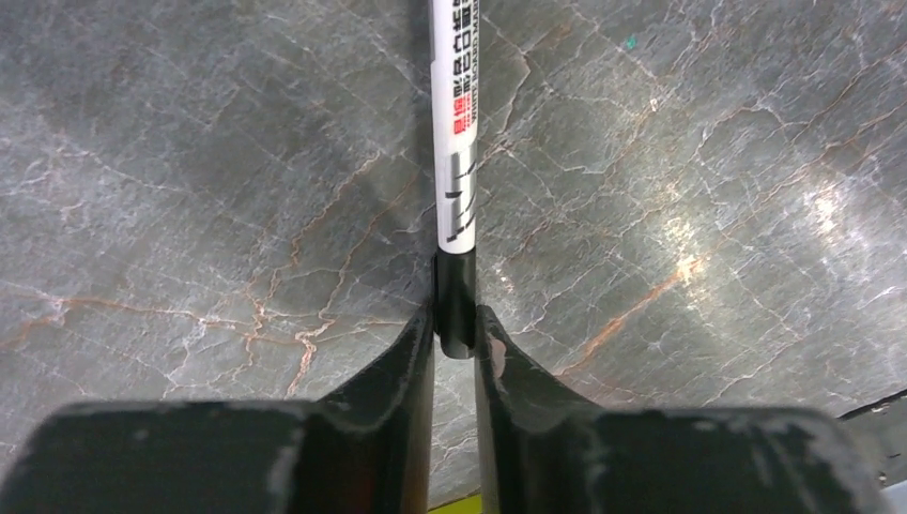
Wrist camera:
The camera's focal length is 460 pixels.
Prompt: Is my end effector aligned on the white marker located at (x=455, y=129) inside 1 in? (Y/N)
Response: N

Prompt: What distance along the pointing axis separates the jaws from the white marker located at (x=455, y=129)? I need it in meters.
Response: 0.012 m

